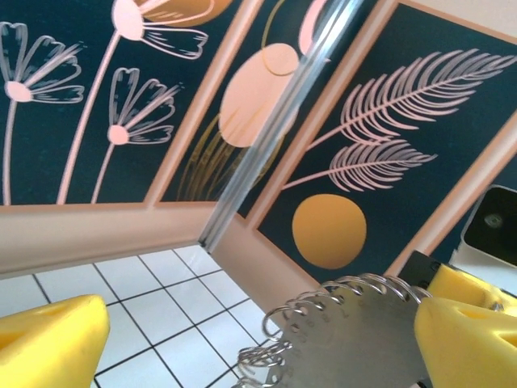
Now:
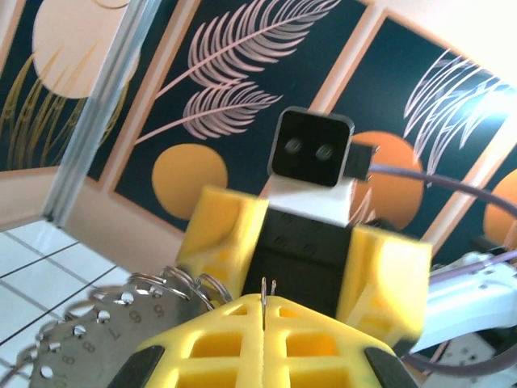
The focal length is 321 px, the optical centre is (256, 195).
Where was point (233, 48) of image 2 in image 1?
[388, 106]
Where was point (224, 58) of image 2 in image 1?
[377, 116]
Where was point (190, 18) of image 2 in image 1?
[347, 81]
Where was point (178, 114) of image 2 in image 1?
[324, 166]
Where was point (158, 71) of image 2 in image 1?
[312, 127]
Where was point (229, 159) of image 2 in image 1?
[369, 213]
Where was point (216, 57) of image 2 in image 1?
[368, 115]
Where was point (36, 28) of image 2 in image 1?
[226, 94]
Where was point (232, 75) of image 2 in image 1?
[383, 132]
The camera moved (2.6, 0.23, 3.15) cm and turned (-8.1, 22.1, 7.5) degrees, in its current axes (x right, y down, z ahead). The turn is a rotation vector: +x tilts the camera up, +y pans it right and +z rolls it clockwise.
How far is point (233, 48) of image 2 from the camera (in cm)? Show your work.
Same point in image 1: (388, 106)
Lens distortion: small
Without the rotation = (388, 106) rotated by (8.1, -22.1, -7.5) degrees = (246, 54)
Shift in x = 246 − 233 = 13 px
Pixels from centre = 246 − 256 = -10 px
Depth = (focal length × move right − pixels from centre × move ahead) ÷ shift = (321 × 2.6 − (-10) × 3.15) ÷ 13 = (834.6 − (-31.5)) ÷ 13 = 866.1 ÷ 13 = 66.6 cm
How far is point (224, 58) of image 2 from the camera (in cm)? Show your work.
Same point in image 1: (377, 116)
Lens distortion: small
Without the rotation = (377, 116) rotated by (8.1, -22.1, -7.5) degrees = (237, 65)
Shift in x = 237 − 224 = 13 px
Pixels from centre = 237 − 256 = -19 px
Depth = (focal length × move right − pixels from centre × move ahead) ÷ shift = (321 × 2.6 − (-19) × 3.15) ÷ 13 = (834.6 − (-59.85)) ÷ 13 = 894.45 ÷ 13 = 68.8 cm
